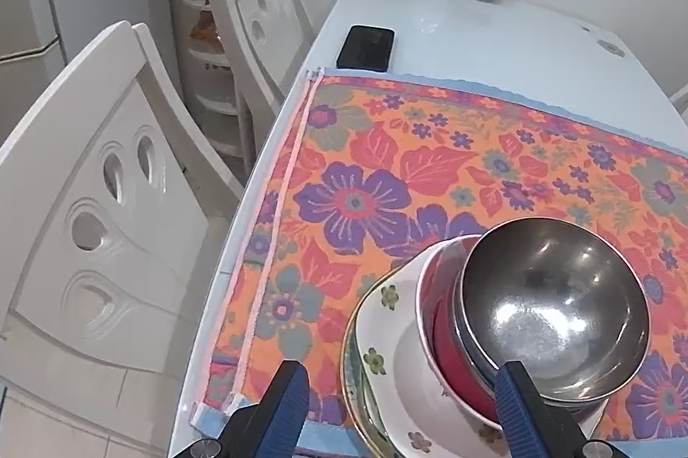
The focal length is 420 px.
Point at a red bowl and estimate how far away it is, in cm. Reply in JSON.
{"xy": [449, 359], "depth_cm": 21.5}
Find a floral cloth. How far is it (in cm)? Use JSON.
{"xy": [386, 167], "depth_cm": 43.9}
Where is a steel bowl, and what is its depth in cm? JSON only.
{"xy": [551, 298], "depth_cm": 24.6}
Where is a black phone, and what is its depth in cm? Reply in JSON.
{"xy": [367, 48], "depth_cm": 60.2}
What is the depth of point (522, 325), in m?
0.239
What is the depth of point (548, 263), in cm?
24.7
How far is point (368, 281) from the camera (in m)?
0.352
